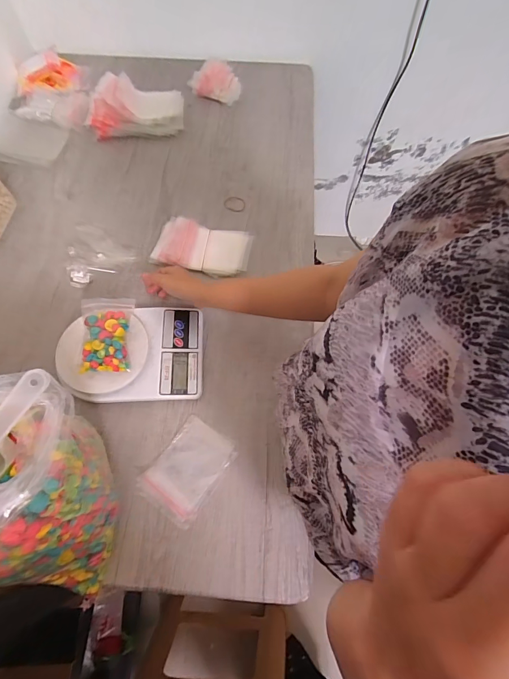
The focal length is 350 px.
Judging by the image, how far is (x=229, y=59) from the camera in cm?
89.6

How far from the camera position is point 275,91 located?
2.847 ft

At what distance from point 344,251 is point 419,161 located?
21.53 inches

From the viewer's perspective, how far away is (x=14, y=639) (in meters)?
0.652

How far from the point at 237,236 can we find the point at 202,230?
67mm

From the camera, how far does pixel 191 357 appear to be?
54.9cm

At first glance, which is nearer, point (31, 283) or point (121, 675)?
point (31, 283)

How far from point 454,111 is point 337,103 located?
38.8cm

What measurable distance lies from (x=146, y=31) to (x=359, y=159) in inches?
30.10

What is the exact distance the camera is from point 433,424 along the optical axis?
0.224 m

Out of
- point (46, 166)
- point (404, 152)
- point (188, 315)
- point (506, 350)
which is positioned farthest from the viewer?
point (404, 152)

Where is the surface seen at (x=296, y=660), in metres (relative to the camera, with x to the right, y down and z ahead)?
(0.125, 0.964, 1.046)

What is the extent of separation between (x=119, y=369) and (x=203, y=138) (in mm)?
578

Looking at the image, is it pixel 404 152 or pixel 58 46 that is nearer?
pixel 58 46

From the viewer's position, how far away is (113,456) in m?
0.508

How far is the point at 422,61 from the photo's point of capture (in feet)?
3.169

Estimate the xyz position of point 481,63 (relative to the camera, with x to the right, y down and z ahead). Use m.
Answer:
(0.637, -0.777, 0.979)

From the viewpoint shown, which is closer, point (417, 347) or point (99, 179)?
point (417, 347)

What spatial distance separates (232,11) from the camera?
28.58 inches

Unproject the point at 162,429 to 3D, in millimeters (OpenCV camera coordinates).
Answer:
(-137, 133, 517)

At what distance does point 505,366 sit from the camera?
0.190 meters

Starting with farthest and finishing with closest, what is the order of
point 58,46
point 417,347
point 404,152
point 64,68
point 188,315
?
point 404,152
point 58,46
point 64,68
point 188,315
point 417,347

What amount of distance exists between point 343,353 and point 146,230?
21.10 inches
